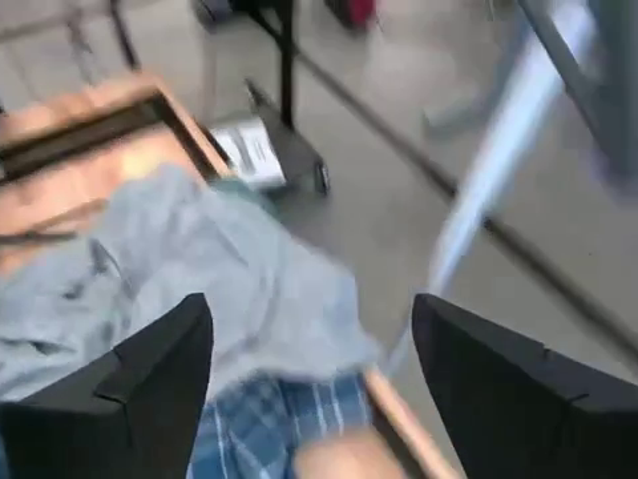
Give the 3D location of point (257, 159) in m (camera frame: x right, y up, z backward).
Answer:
(-0.221, 0.282, -1.496)

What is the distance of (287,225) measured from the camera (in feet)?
5.217

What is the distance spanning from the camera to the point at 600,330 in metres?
1.458

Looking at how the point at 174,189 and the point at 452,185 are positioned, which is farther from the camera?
the point at 452,185

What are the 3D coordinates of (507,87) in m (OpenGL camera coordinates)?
(0.863, 0.706, -2.081)

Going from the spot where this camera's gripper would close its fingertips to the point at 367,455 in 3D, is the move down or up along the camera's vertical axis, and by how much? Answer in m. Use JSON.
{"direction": "down", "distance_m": 0.209}

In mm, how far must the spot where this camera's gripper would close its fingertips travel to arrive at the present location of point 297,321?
389

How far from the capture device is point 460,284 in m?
1.516

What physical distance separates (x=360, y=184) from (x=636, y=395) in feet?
5.552

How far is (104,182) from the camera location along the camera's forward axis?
26.01 inches

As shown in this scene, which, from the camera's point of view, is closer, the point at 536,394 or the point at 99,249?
the point at 536,394

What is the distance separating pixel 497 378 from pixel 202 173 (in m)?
0.657

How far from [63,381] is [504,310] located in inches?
61.50

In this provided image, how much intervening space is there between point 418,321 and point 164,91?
2.650ft

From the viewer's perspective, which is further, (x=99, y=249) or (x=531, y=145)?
(x=531, y=145)

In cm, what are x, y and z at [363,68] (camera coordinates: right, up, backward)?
(21.5, 85.3, -217.8)

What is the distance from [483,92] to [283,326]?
1.967 m

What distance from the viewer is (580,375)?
70mm

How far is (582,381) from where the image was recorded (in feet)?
0.225

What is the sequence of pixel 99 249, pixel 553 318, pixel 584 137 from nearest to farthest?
pixel 99 249
pixel 553 318
pixel 584 137

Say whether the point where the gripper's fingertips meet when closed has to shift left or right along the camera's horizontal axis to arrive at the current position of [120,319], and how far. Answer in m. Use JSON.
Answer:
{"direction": "left", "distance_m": 0.200}

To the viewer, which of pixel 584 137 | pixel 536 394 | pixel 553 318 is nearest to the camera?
pixel 536 394

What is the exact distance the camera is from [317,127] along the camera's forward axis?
1910 millimetres

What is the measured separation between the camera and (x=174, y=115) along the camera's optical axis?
749mm

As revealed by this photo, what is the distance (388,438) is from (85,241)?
0.457 meters

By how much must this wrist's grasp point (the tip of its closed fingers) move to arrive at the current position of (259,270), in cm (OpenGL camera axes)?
(-7.5, -2.0, -42.7)

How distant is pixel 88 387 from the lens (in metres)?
0.057
